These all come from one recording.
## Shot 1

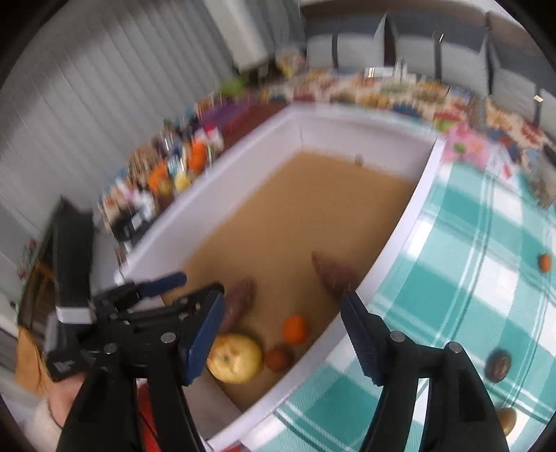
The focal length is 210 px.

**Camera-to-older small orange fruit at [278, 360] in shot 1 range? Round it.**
Approximately 22 cm

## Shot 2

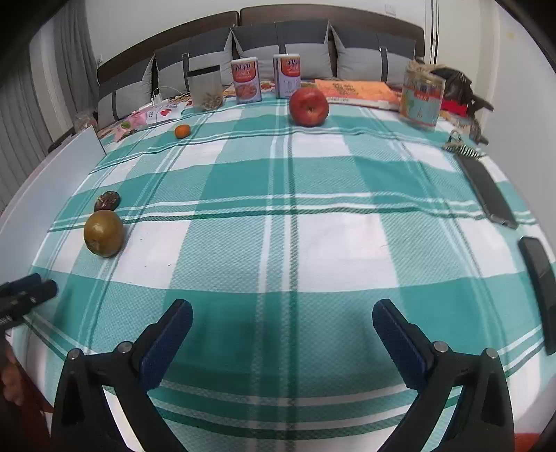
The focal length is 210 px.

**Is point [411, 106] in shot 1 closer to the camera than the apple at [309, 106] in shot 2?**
No

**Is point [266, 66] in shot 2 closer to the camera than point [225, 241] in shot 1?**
No

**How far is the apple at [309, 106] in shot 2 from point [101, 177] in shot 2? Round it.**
Approximately 41 cm

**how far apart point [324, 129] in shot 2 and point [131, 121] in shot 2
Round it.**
Approximately 51 cm

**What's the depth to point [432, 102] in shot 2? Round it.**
Approximately 27 cm

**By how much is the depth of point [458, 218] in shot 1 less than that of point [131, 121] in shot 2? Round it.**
16 cm

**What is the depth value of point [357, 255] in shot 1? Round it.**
Approximately 28 cm

